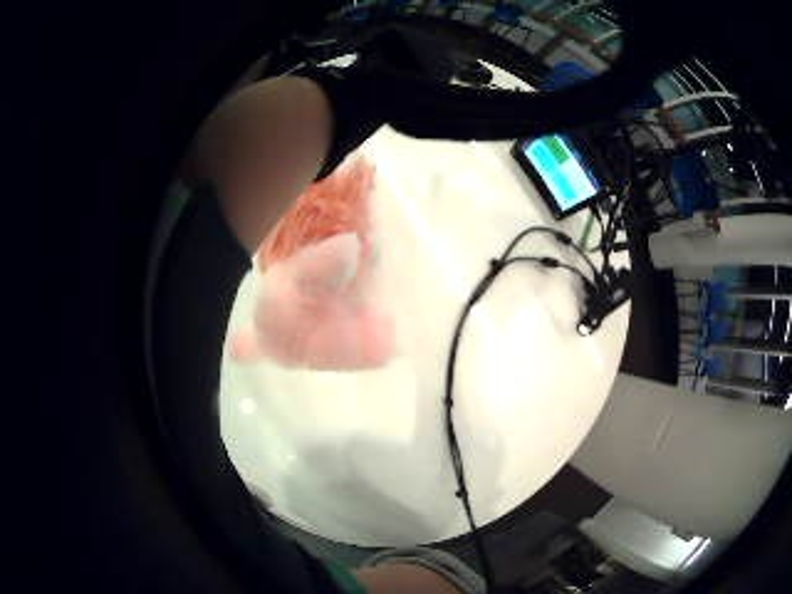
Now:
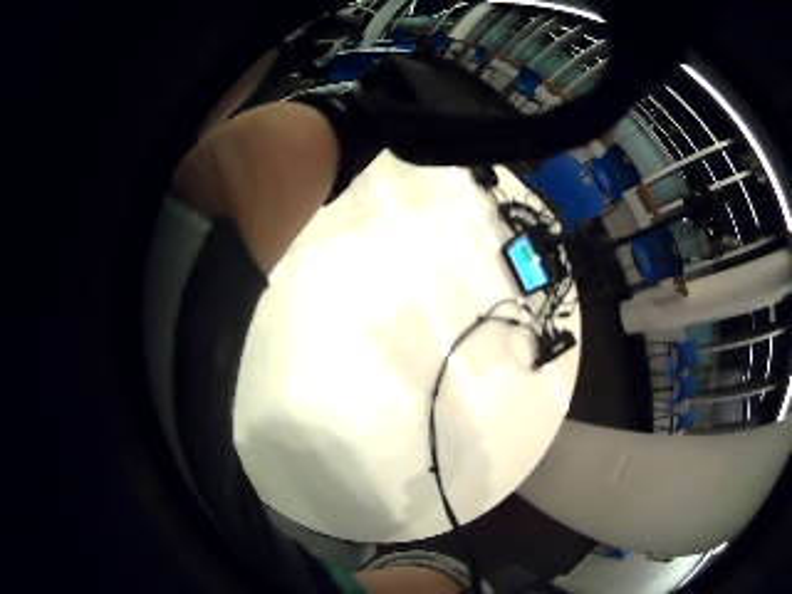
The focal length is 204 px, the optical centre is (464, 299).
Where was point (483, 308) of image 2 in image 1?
[499, 245]
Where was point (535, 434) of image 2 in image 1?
[580, 414]
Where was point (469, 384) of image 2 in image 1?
[487, 369]
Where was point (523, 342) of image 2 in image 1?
[564, 290]
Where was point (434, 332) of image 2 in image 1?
[418, 296]
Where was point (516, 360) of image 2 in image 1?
[556, 319]
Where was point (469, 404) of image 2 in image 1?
[489, 397]
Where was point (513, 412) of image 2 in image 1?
[554, 394]
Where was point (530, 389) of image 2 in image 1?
[576, 358]
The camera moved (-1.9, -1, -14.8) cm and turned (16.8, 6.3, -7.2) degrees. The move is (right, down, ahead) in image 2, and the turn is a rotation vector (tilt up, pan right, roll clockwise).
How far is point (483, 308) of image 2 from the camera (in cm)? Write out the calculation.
Match in image 1: (499, 245)
Lens distortion: small
Corrected for the turn = (499, 245) rotated by (-16.8, -6.3, 7.2) degrees = (478, 309)
Shift in x = 478 - 483 = -5 px, too small to triangulate
Depth ~ 38.5 cm
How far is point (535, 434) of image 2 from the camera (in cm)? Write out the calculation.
Match in image 1: (580, 414)
Lens distortion: too large to triangulate
Depth ~ 36.3 cm
